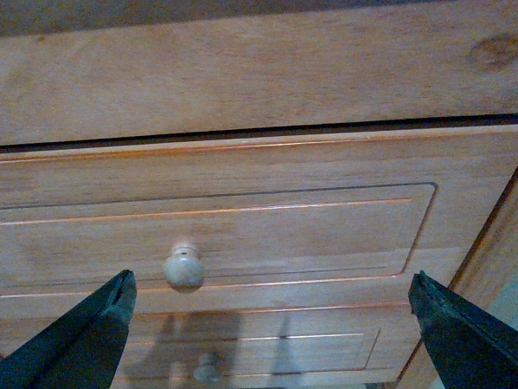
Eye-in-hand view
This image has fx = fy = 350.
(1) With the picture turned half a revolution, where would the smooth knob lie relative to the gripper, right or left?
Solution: Right.
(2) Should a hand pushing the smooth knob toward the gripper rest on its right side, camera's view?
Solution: No.
